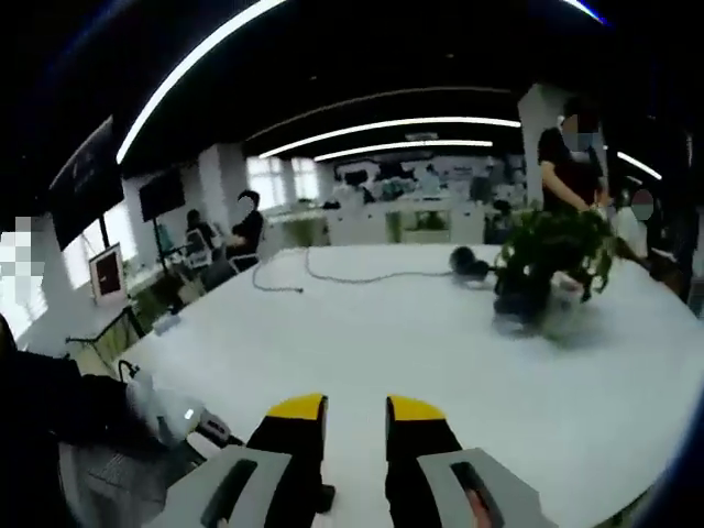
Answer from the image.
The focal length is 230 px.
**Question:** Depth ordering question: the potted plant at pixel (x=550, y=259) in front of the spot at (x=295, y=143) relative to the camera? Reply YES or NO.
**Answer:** YES

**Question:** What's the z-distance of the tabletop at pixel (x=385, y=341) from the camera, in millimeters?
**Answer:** 479 mm

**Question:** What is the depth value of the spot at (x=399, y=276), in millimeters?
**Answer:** 781 mm

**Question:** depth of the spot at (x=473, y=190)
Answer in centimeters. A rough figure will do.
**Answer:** 287 cm

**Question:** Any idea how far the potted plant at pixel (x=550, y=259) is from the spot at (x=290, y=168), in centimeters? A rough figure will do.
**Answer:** 501 cm

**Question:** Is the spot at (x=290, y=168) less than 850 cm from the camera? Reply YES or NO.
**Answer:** YES

